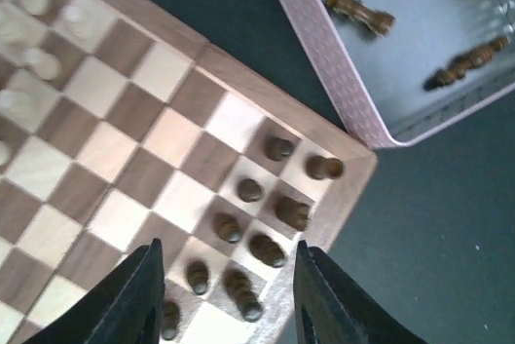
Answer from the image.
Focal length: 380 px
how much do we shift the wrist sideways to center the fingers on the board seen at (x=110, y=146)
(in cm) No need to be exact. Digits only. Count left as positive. +8
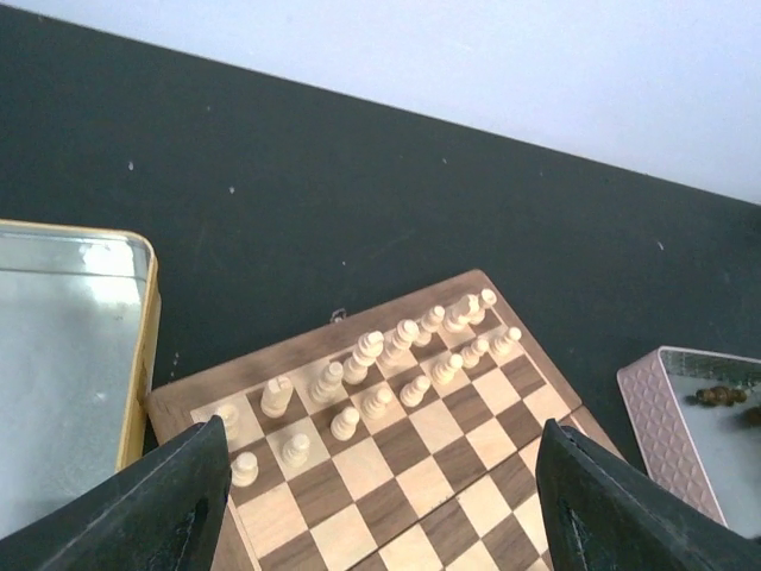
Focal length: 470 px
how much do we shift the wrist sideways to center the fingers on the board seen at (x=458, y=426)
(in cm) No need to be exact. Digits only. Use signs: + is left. -5
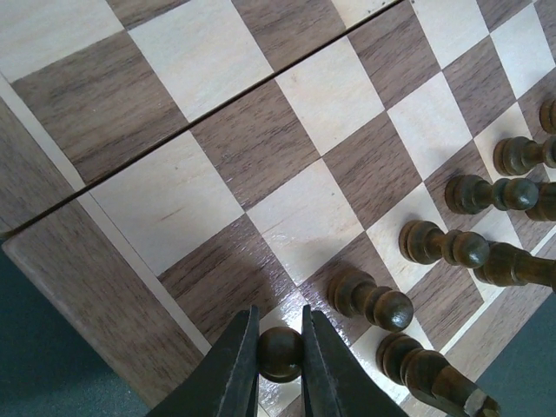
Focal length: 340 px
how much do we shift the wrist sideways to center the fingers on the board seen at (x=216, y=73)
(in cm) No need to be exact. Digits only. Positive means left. +2
